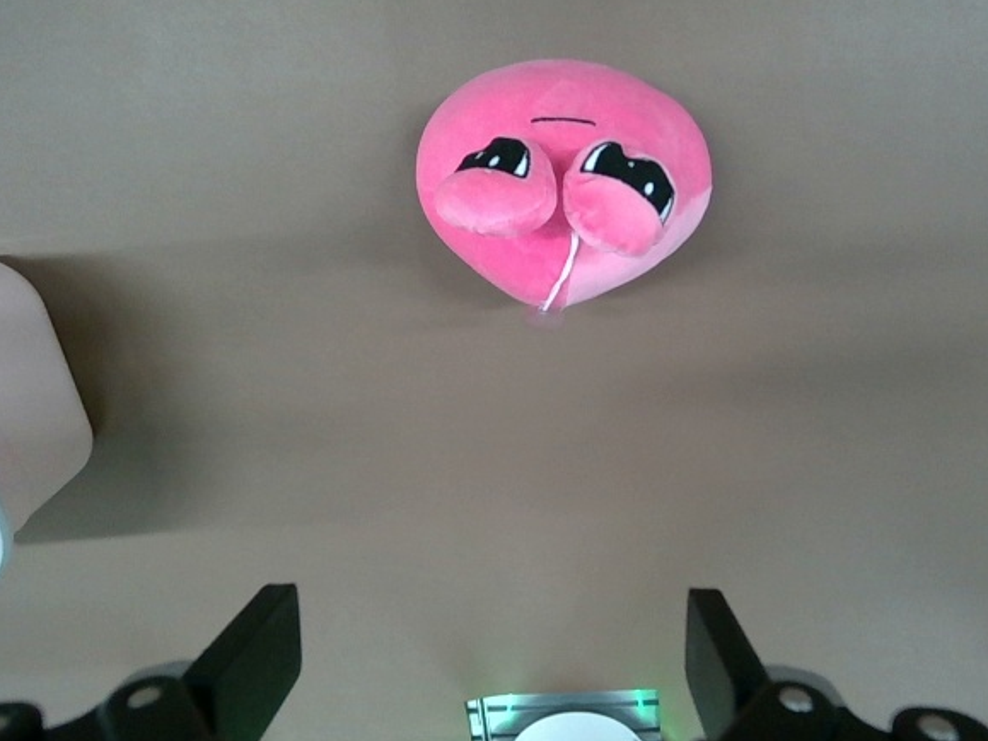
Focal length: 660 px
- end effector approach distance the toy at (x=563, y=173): 191 millimeters
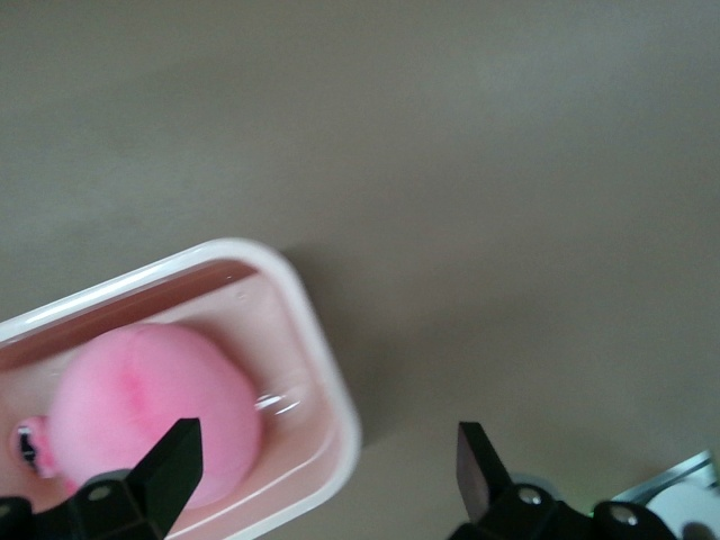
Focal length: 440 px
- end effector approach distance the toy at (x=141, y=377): 183 millimeters
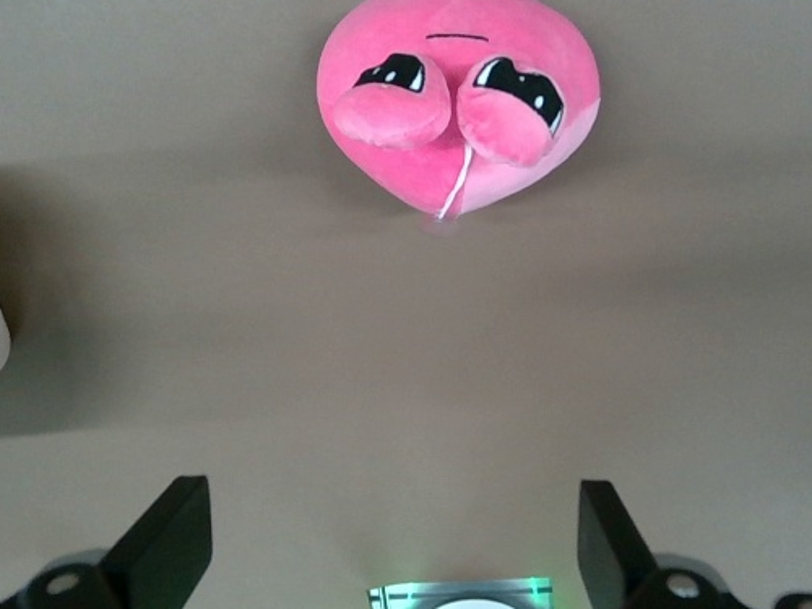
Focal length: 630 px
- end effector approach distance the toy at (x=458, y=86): 188 millimeters
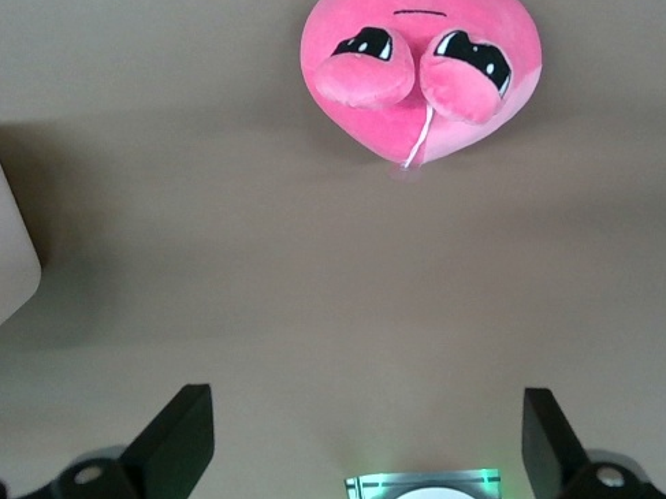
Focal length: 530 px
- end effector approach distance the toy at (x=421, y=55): 183 millimeters
